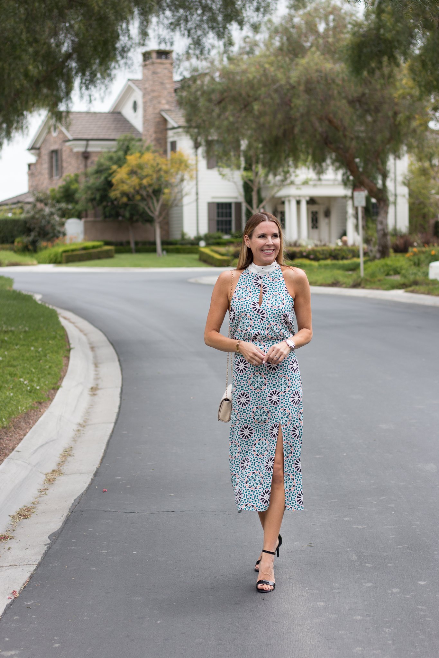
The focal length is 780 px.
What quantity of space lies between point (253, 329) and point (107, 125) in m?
49.2

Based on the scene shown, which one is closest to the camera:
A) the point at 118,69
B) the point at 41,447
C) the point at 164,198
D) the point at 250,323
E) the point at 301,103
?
the point at 250,323

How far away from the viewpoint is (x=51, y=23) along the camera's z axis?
13.3 meters

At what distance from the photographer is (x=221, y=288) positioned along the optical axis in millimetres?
4320

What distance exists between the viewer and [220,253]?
41.2m

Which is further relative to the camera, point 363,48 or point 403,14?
point 363,48

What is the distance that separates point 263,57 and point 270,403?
23.8m

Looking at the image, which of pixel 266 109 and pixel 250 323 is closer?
pixel 250 323

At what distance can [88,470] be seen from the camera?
20.9 feet

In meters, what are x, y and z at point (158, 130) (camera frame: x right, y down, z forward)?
(-3.74, -12.14, 47.62)

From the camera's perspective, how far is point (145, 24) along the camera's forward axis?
14242 mm

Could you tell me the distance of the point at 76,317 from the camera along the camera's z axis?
17.8m

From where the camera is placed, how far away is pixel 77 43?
14.3 metres

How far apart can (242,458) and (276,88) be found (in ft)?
75.6

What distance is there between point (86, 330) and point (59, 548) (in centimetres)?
1078

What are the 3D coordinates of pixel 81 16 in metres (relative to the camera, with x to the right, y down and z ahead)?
(-2.39, -5.42, 13.48)

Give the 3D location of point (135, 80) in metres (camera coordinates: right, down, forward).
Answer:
(-5.41, -16.08, 50.28)

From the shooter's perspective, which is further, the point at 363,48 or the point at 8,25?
the point at 363,48

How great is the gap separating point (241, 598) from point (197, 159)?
1556 inches

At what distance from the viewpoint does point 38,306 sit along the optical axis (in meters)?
17.0

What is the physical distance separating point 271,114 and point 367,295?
299 inches

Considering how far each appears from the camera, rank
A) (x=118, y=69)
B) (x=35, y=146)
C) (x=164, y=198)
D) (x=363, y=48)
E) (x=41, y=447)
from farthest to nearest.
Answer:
1. (x=35, y=146)
2. (x=164, y=198)
3. (x=363, y=48)
4. (x=118, y=69)
5. (x=41, y=447)

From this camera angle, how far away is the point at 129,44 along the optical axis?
14812 millimetres
